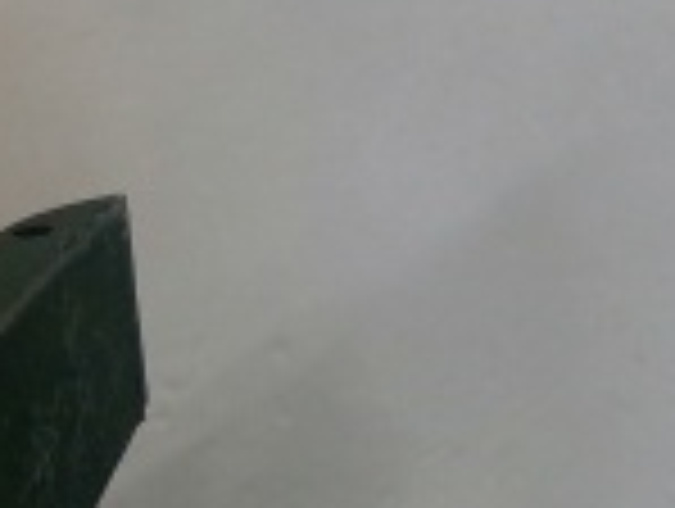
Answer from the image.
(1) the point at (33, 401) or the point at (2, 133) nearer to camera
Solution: The point at (33, 401)
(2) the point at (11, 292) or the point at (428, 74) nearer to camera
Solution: The point at (11, 292)
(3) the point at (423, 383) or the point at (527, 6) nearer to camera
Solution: The point at (423, 383)
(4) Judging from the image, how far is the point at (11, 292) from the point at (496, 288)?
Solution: 8.6 cm
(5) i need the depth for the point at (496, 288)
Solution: 15.5 cm
